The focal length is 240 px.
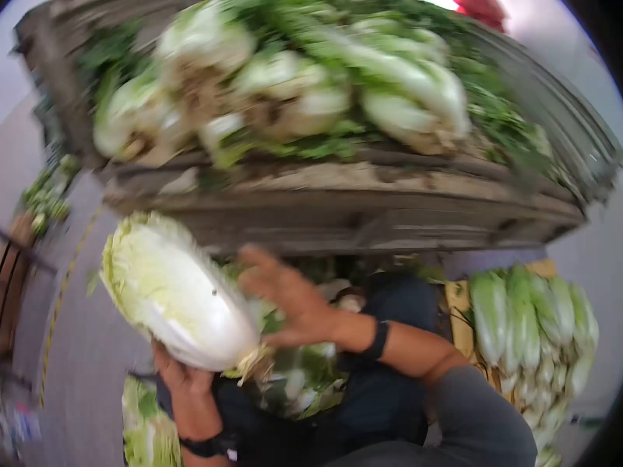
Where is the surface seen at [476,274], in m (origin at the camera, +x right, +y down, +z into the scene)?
(0.497, 0.117, 0.583)

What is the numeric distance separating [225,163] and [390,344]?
327 millimetres

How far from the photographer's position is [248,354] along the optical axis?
235mm

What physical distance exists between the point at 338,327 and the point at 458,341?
0.45m

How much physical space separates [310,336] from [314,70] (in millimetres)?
354

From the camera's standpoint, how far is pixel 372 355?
12.05 inches

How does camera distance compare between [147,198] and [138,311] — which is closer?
[138,311]

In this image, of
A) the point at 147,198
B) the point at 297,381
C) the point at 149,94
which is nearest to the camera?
the point at 149,94

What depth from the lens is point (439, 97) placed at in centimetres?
25.0

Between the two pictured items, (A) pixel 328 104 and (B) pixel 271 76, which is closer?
(B) pixel 271 76

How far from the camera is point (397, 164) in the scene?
0.34 metres

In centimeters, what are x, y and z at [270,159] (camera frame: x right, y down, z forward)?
(-5.8, -10.8, 33.2)

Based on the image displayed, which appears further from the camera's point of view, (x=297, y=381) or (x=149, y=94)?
(x=297, y=381)

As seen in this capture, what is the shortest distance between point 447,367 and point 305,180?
341mm

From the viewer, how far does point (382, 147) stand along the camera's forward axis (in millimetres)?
340

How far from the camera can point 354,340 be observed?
304mm

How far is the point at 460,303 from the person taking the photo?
21.79 inches

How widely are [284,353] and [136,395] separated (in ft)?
1.87

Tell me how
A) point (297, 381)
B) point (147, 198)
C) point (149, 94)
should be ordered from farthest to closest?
point (297, 381)
point (147, 198)
point (149, 94)

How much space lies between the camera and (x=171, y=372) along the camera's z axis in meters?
0.23

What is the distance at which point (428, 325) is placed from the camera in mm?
1115

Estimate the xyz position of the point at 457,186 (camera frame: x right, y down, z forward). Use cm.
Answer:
(25.3, -8.2, 35.1)

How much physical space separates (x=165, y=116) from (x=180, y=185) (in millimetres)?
105
